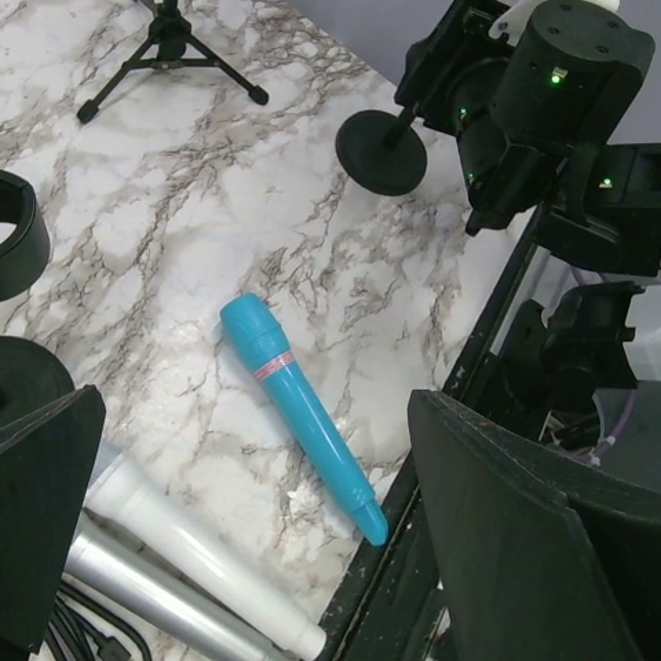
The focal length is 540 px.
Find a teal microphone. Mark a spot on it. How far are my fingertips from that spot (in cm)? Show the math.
Where the fingertips would meet: pixel (258, 405), depth ≈ 14.9 cm
Teal microphone: pixel (299, 405), depth ≈ 44.6 cm
Ahead = object depth - fingertip depth = 44.6 - 14.9 = 29.7 cm
Right of the fingertips ≈ 2.1 cm
Down from the fingertips ≈ 3.8 cm
Total distance = sqrt(ahead^2 + right^2 + down^2) = sqrt(29.7^2 + 2.1^2 + 3.8^2) = 30.0 cm
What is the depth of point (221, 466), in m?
0.443
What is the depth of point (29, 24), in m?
0.543
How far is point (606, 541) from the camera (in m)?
0.062
